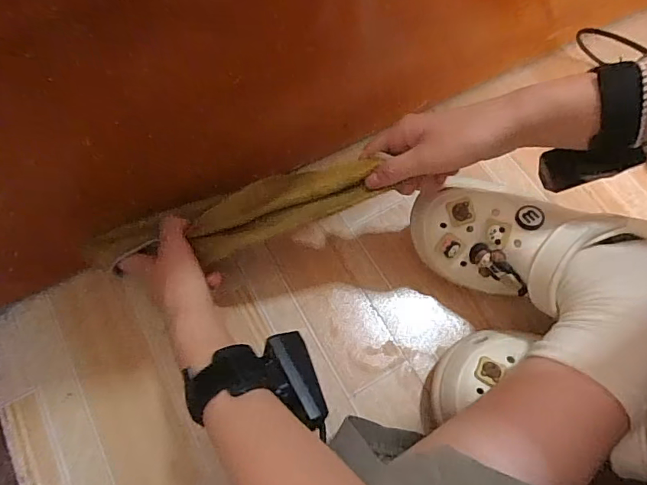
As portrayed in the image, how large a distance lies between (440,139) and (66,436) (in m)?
0.39

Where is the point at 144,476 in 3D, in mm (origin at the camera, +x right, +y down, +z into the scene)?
(-149, 194, 385)

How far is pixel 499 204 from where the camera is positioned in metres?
0.40

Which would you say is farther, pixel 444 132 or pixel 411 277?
pixel 411 277

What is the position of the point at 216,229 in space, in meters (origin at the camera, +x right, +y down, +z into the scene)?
(-0.091, -0.011, 0.394)

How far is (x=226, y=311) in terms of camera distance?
44.1cm

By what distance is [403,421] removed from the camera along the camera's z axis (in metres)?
0.41

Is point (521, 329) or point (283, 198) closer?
point (283, 198)

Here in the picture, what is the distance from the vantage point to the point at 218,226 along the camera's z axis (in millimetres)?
394

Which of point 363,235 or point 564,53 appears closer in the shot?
point 363,235

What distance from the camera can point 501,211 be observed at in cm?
39.4

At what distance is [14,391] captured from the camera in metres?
0.41

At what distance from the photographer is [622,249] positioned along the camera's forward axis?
368mm

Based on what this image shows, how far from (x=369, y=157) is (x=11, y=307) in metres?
0.36

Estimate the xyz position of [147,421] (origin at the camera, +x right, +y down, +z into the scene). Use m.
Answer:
(-0.153, 0.155, 0.404)

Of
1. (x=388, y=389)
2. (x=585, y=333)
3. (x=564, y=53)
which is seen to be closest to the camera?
(x=585, y=333)

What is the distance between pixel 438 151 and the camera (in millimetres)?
336

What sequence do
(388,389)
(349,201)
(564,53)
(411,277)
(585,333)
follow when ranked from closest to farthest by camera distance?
(585,333) < (349,201) < (388,389) < (411,277) < (564,53)

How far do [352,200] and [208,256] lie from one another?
0.13 m

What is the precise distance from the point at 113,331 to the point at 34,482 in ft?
0.43

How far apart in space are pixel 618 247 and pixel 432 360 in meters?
0.18

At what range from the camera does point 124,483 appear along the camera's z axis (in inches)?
15.02

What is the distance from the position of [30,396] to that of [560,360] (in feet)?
1.41
